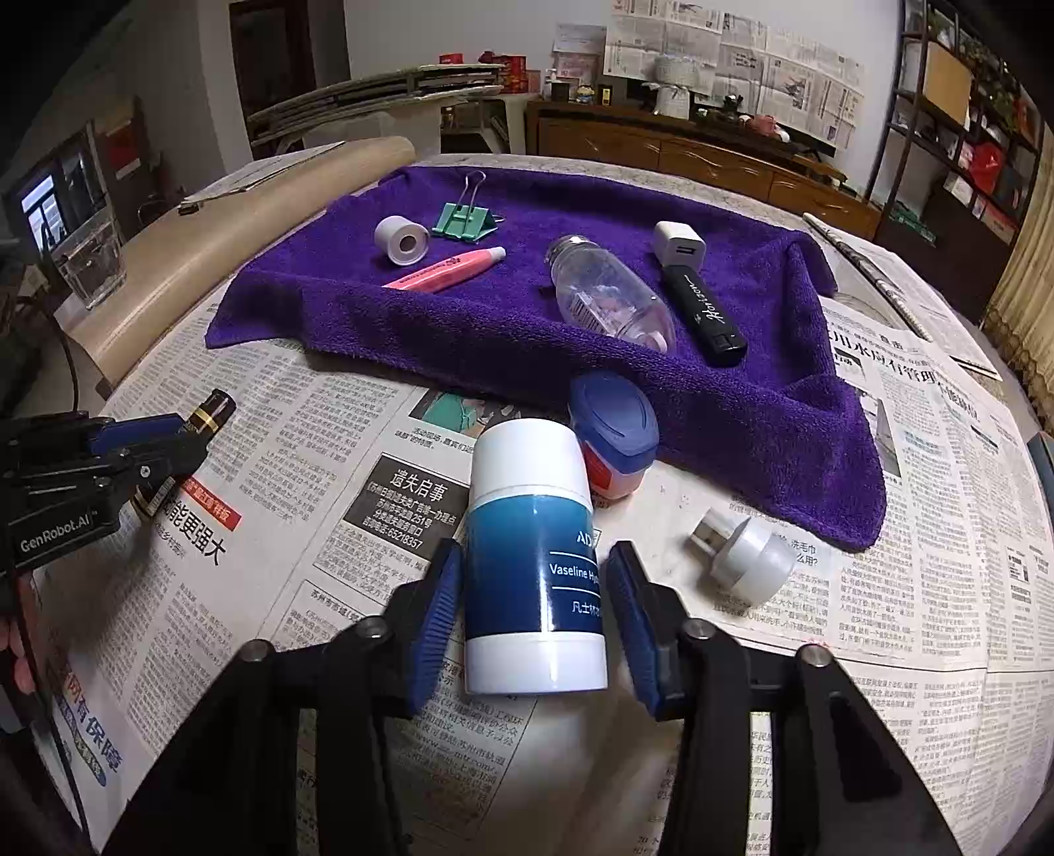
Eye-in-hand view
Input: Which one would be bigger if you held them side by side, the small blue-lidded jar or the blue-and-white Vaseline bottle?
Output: The blue-and-white Vaseline bottle
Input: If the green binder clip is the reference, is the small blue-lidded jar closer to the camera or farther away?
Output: Closer
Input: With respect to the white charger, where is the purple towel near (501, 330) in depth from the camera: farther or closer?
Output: Closer
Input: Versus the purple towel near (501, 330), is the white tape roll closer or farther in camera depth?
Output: Farther
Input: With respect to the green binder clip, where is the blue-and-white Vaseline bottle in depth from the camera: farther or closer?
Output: Closer
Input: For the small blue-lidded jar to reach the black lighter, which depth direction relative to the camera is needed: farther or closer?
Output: Farther
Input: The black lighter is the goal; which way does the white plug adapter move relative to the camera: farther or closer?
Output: Farther
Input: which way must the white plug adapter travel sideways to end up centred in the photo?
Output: Left
